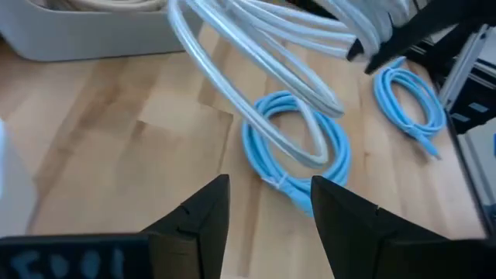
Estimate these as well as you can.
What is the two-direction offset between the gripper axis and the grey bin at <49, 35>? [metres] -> left by 0.178 and up by 0.068
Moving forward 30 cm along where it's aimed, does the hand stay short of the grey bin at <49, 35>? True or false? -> false
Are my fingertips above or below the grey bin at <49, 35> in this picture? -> below
